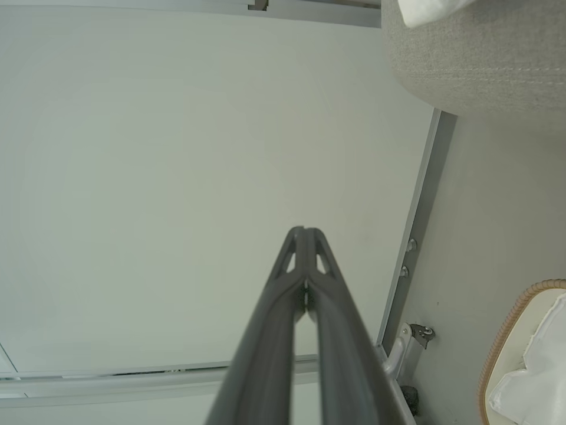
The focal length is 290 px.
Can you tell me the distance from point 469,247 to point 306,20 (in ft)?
1.967

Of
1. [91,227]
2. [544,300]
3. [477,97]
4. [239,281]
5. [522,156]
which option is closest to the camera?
[477,97]

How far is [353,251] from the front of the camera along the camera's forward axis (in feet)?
2.622

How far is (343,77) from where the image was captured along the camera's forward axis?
0.600 meters

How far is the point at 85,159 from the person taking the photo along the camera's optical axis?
0.633 m

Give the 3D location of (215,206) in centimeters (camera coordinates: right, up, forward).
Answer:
(-16.2, 1.5, 70.6)

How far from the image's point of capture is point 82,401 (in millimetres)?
854

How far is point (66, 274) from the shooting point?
2.488 ft

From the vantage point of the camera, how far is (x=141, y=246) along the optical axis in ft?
2.418

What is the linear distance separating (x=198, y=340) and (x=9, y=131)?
2.327ft

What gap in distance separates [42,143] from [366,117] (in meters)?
0.695

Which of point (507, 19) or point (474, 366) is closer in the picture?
point (507, 19)

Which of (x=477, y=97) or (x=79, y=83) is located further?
(x=79, y=83)

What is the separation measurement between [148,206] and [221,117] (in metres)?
0.274

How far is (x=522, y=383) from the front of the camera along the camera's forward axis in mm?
391

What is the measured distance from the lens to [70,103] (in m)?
0.583

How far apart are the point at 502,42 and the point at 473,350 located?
684 mm

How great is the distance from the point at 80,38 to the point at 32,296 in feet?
2.204

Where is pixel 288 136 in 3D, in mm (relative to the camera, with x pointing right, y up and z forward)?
(13, 170, 647)

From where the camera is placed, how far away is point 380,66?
0.594 m

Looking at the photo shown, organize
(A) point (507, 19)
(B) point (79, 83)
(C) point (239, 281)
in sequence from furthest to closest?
(C) point (239, 281) → (B) point (79, 83) → (A) point (507, 19)

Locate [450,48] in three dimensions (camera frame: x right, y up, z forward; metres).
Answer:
(0.134, 0.131, 0.221)
